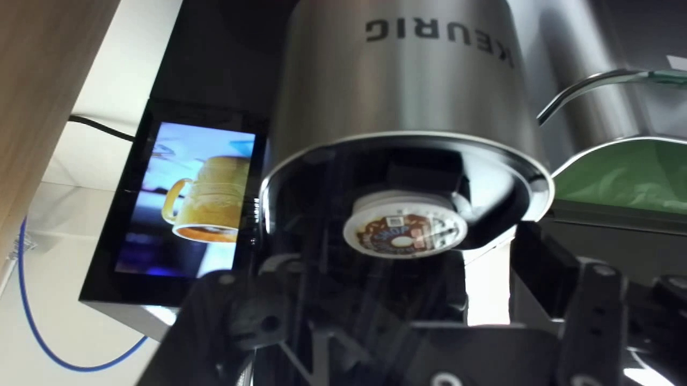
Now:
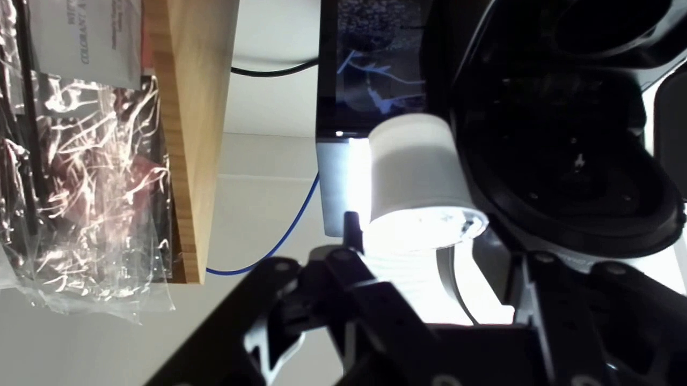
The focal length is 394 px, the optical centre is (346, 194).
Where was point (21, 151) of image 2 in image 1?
out of view
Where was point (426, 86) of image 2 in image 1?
[237, 238]
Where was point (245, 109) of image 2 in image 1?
hidden
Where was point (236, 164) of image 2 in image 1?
hidden
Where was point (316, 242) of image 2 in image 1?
hidden
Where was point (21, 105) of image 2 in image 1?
out of view
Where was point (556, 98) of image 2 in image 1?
[370, 270]
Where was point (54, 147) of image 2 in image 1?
out of view
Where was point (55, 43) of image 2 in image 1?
out of view
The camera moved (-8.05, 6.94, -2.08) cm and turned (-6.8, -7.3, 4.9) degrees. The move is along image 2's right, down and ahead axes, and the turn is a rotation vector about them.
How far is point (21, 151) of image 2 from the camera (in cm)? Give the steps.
In image 1: out of view, so can't triangulate
Depth ≈ 17.6 cm
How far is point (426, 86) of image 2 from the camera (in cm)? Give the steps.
In image 1: (237, 238)
Lens distortion: small
Without the rotation = (237, 238) rotated by (6.8, 7.3, -4.9) degrees = (292, 197)
Disparity in x = 292 - 426 = -134 px
Pixels from centre = 292 - 346 = -54 px
Depth = (focal length * move right - pixels from centre * move ahead) / disparity = (394 * (-8.05) - (-54) * (-2.08)) / (-134) = (-3171.7 - 112.32) / (-134) = -3284.02 / (-134) = 24.5 cm
